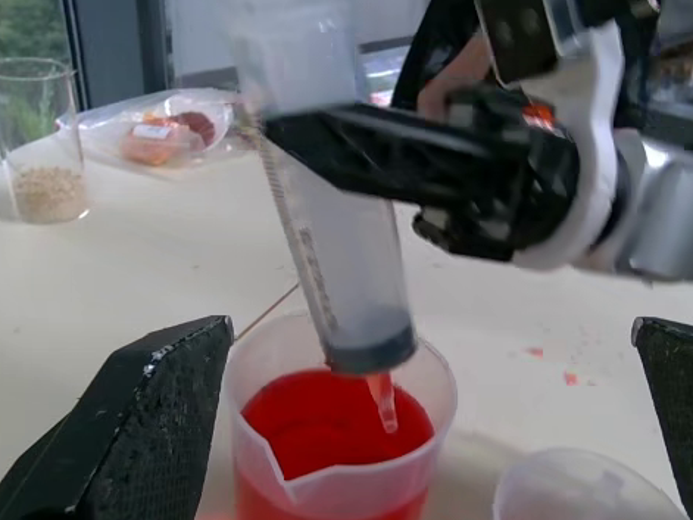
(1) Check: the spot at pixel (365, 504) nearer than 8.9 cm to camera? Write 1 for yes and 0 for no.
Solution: 0
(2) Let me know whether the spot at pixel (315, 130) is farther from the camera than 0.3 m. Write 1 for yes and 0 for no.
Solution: 0
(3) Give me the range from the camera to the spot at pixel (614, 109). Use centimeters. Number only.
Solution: 19.7
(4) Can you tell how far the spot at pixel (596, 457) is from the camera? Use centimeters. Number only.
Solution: 22.5
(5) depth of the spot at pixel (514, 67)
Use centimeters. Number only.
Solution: 19.6
